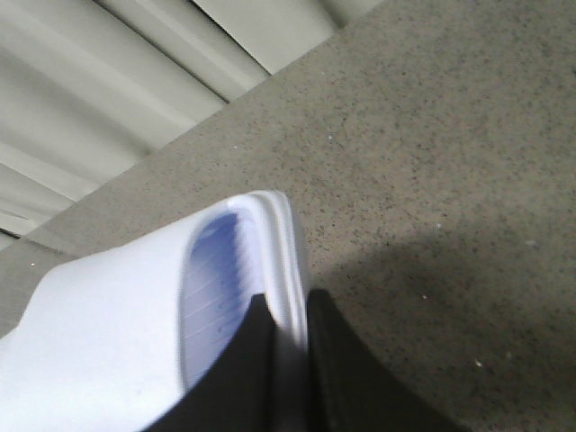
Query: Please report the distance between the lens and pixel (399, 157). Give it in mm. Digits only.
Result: 334
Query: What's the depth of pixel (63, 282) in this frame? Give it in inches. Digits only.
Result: 7.5
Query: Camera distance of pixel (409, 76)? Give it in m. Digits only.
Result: 0.368
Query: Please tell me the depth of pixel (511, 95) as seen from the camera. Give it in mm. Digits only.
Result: 296
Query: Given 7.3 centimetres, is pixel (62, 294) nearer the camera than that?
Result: No
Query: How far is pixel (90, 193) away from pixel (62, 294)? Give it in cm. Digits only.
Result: 60.0
